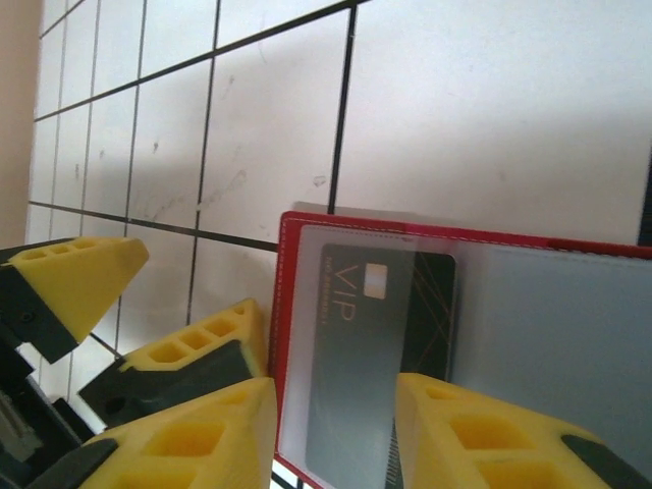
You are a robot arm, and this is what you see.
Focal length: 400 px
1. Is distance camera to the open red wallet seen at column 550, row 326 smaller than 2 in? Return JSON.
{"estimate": false}
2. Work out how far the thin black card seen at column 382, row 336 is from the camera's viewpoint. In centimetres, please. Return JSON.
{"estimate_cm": 13.5}
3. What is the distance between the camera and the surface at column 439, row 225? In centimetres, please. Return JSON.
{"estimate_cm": 12.8}
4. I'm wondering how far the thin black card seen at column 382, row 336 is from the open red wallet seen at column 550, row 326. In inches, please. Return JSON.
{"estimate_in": 2.0}
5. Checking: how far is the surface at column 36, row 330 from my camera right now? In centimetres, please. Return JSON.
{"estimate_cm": 20.1}
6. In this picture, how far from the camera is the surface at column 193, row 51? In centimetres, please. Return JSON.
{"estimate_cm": 23.7}
